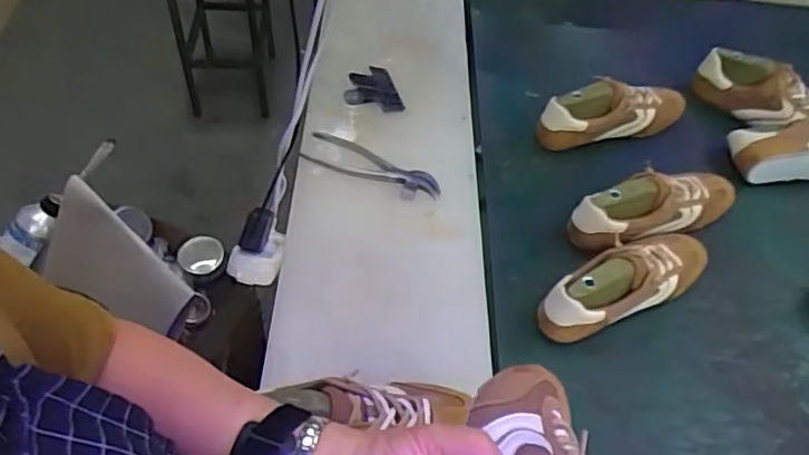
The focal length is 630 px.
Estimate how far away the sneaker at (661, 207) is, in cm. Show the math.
Edges: (566, 224), (735, 188)
Physical size across the line of sight ≈ 23.2 cm
Size in the image = √((735 − 566)² + (224 − 188)²) = 173 px
Distance from the camera = focal length × physical size ÷ size in the image = 630 × 23.2 ÷ 173 = 84.5 cm
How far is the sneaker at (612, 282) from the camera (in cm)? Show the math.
Edges: (536, 321), (704, 245)
Physical size across the line of sight ≈ 22.3 cm
Size in the image = √((704 − 536)² + (321 − 245)²) = 184 px
Distance from the camera = focal length × physical size ÷ size in the image = 630 × 22.3 ÷ 184 = 76.4 cm
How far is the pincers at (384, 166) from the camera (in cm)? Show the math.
Edges: (314, 137), (436, 180)
Physical size across the line of sight ≈ 17.4 cm
Size in the image = √((436 − 314)² + (180 − 137)²) = 129 px
Distance from the camera = focal length × physical size ÷ size in the image = 630 × 17.4 ÷ 129 = 85.0 cm
